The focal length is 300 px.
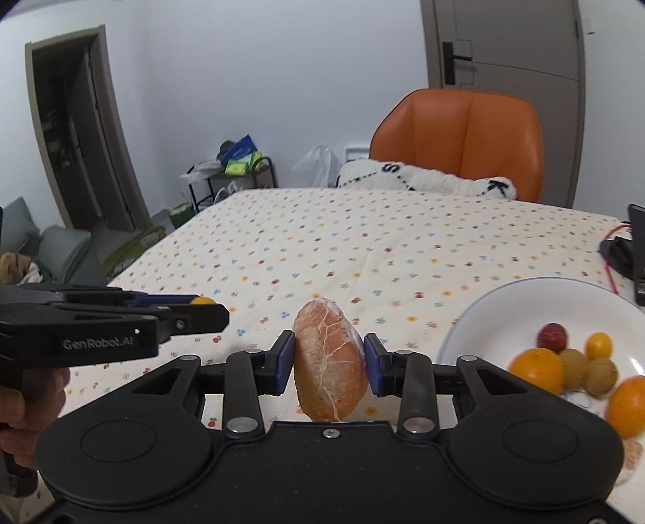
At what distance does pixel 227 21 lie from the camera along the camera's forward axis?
1357 mm

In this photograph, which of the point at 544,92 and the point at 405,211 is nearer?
the point at 405,211

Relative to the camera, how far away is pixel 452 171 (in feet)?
2.332

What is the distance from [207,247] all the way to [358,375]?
1.072 ft

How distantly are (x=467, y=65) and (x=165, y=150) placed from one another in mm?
2296

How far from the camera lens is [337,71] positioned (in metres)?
1.409

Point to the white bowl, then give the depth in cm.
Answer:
(500, 306), 18.4 cm

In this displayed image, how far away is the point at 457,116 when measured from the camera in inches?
25.72

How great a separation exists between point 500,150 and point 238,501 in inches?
29.14

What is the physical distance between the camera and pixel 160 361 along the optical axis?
0.723ft

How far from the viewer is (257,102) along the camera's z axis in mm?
1655

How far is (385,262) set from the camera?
30.4 cm

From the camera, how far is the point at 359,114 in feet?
4.985

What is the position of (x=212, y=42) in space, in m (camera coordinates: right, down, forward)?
(-0.793, -1.485, 1.465)

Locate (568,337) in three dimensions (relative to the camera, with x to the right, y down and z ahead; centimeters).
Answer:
(16.6, 5.1, 15.9)

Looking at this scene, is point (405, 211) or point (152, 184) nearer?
point (405, 211)

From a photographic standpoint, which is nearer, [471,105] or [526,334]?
[526,334]

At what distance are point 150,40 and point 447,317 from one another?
271.0 centimetres
